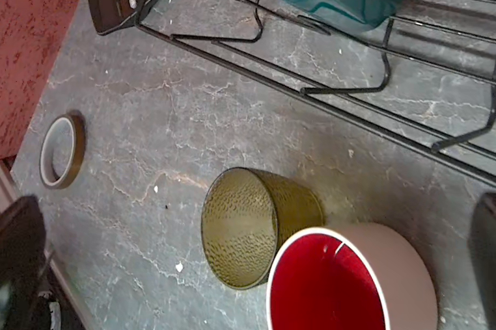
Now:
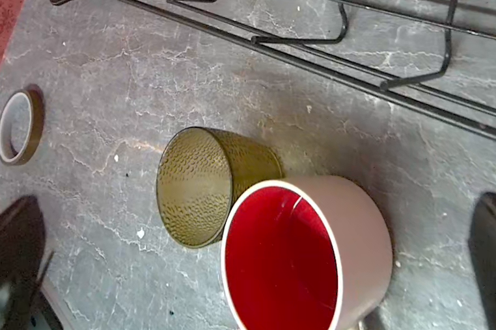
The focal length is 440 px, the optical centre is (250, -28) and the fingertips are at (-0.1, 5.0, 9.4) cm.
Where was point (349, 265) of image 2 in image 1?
[396, 319]
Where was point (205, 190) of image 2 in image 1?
[246, 229]
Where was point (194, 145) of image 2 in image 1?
[238, 184]
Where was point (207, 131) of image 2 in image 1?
[251, 172]
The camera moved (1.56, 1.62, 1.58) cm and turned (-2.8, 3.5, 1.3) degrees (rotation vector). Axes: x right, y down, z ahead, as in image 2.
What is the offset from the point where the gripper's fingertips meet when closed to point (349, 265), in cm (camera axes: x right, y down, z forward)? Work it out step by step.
In image 1: (396, 319)
Lens distortion: small
Corrected for the turn = (396, 319) rotated by (2.8, -3.5, -1.3) degrees = (369, 277)
Parallax in x = 369 − 349 = 20 px
Pixels from centre = 369 − 250 = 119 px
Depth = (focal length × move right − pixels from centre × move ahead) ÷ parallax = (440 × 1.56 − 119 × 1.58) ÷ 20 = (686.4 − 188.02) ÷ 20 = 498.38 ÷ 20 = 24.9 cm
Right of the camera ≈ 5.6 cm
Down from the camera ≈ 15.6 cm
From the fingertips = (right, down, depth) − fingertips = (5.6, 15.6, 24.9) − (-0.1, 5.0, 9.4) = (5.7, 10.6, 15.5) cm
Between the fingers? no
